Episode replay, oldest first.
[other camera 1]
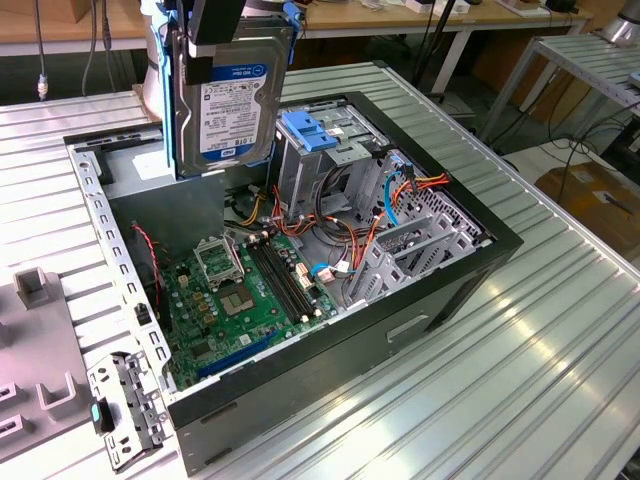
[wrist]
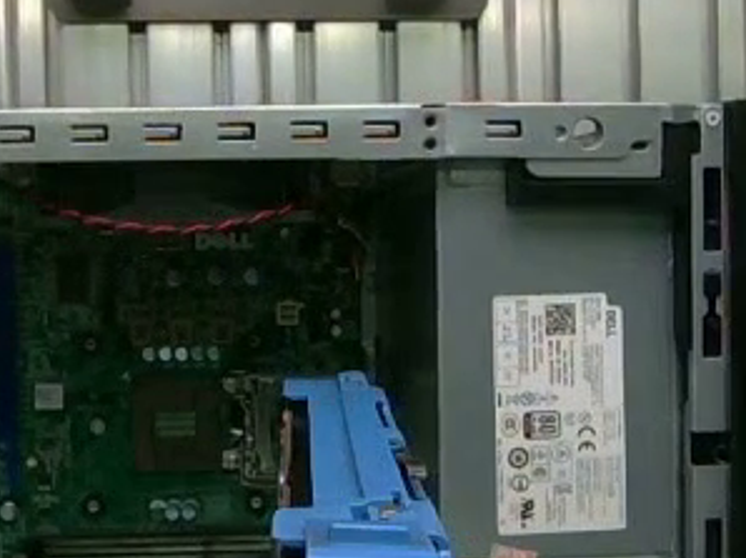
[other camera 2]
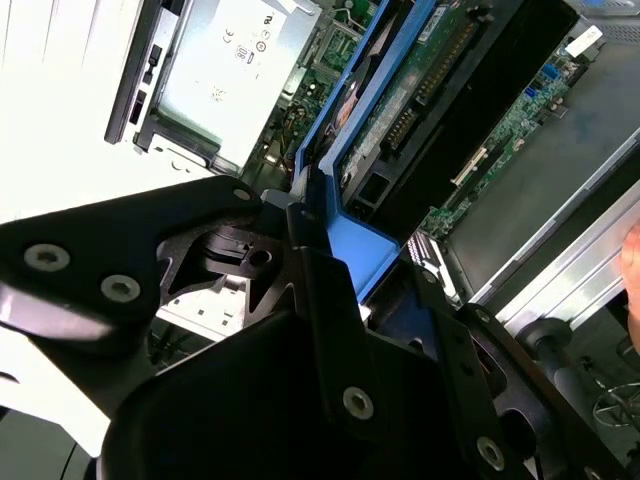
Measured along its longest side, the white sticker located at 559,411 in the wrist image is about 3.0 inches.
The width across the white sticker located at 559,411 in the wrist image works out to 1.7 inches.
